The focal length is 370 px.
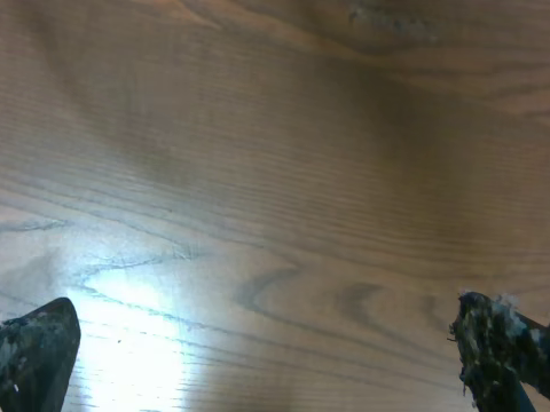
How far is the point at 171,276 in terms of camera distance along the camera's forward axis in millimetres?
311

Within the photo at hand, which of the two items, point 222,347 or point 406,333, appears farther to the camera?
point 406,333

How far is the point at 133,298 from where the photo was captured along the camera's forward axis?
30.7 centimetres

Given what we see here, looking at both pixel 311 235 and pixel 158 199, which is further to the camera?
pixel 311 235

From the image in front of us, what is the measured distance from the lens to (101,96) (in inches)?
11.18

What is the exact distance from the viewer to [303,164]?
31.8cm

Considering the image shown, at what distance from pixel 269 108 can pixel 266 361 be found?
0.22 metres

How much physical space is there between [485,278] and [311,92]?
24.3 cm

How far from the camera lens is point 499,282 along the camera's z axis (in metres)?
0.36

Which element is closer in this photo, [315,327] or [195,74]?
[195,74]

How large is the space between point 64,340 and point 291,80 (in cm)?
27.0

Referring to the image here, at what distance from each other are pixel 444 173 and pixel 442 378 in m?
0.20

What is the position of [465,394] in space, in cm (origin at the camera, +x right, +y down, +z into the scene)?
(18.8, 18.6, 37.3)

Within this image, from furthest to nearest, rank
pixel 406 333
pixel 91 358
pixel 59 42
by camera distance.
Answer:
pixel 406 333 > pixel 91 358 > pixel 59 42

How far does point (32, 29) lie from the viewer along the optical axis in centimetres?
27.0

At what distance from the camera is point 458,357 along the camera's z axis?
36.8 centimetres

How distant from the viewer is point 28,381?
70 millimetres

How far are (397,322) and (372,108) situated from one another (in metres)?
0.20

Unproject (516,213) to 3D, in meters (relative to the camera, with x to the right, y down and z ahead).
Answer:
(0.228, 0.007, 0.359)

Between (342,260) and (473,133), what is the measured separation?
0.17 metres

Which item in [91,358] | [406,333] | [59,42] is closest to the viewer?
[59,42]

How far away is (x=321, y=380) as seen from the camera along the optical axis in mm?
345

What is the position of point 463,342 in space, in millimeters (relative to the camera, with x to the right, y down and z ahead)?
(46, 34, 92)
